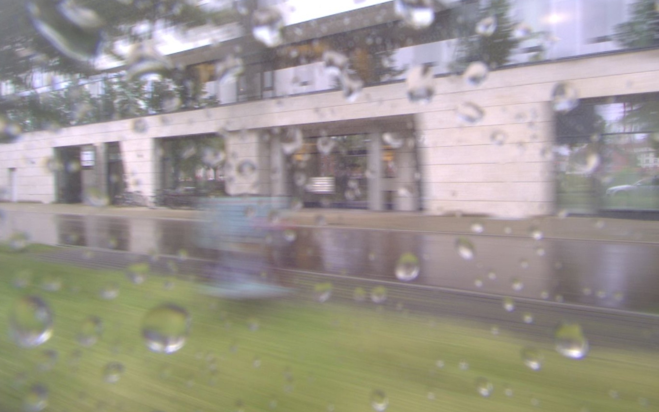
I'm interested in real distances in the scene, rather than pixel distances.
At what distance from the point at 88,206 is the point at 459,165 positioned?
2025 centimetres

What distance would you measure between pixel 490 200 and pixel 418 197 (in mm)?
4567

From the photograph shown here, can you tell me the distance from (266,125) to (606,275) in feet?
55.3

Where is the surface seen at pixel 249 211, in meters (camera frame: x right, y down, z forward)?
(-0.72, 0.04, 4.40)

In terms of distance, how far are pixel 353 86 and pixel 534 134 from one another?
7448 mm

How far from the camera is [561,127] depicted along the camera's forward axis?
14.2 m

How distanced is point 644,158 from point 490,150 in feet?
14.7

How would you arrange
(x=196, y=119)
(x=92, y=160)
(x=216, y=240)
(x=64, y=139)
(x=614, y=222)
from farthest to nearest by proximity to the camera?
(x=64, y=139)
(x=92, y=160)
(x=196, y=119)
(x=614, y=222)
(x=216, y=240)

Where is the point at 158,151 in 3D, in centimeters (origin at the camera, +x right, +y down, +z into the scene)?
(-931, -291, 2707)

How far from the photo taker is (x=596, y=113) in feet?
44.6

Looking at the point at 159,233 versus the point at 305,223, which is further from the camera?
the point at 159,233

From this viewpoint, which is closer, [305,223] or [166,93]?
[305,223]

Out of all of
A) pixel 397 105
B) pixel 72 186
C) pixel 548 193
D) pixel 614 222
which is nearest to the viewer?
pixel 614 222

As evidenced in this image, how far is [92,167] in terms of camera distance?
2929 centimetres

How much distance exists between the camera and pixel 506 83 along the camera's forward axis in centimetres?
1496

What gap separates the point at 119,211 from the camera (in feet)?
73.0

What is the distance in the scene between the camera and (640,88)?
41.6 feet

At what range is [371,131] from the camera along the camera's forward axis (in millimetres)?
20875

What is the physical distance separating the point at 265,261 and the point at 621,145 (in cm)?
1322

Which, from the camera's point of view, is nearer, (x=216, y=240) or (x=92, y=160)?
(x=216, y=240)

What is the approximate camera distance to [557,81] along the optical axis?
14016 mm

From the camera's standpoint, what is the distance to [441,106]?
16385 mm

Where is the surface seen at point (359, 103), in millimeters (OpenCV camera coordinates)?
(1186, -3869, 18482)
